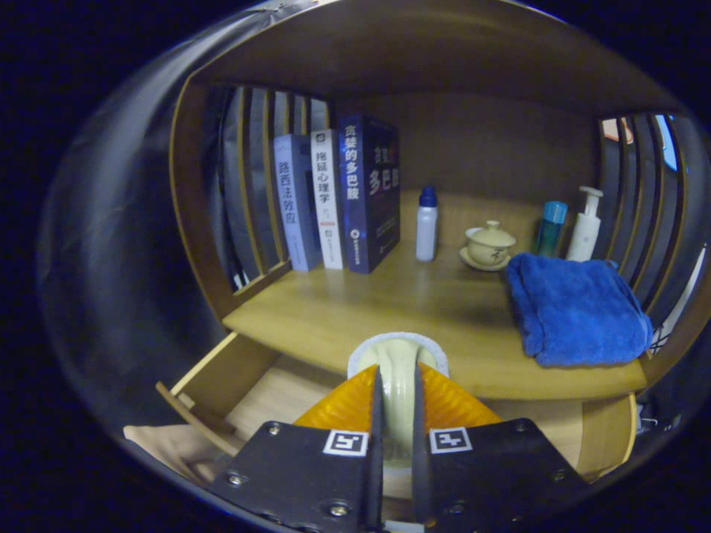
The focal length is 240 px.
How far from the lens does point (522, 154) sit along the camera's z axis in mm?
316

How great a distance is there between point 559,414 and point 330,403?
32.3 cm

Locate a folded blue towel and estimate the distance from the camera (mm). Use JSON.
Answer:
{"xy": [574, 308], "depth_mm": 163}

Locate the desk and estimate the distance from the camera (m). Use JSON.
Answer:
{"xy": [363, 311], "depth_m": 0.291}

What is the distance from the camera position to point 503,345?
0.670ft

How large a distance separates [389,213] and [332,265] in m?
0.145

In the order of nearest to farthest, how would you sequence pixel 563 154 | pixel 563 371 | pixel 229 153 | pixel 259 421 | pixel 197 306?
pixel 563 371 < pixel 259 421 < pixel 563 154 < pixel 229 153 < pixel 197 306

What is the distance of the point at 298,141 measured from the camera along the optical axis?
12.34 inches

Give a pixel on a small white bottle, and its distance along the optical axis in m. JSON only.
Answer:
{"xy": [426, 226], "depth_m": 0.374}

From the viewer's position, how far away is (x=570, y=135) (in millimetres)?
238

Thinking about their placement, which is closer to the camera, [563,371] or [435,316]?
[563,371]

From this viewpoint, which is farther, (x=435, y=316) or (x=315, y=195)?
(x=315, y=195)

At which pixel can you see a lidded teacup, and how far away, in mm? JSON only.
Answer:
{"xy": [489, 244], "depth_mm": 321}

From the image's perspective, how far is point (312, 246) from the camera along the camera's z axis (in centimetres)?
39.6

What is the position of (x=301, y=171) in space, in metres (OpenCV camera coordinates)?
(-0.087, -0.164, 0.337)

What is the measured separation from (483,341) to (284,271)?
12.69 inches

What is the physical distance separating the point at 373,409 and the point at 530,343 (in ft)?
0.602

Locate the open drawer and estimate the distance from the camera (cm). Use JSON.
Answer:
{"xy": [236, 370], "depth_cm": 27.7}

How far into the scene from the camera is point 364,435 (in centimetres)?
6.4

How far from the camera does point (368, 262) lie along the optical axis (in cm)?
37.3

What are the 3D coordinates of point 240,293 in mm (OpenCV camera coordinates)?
(-165, 41, 315)

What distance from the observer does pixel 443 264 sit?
0.394 meters
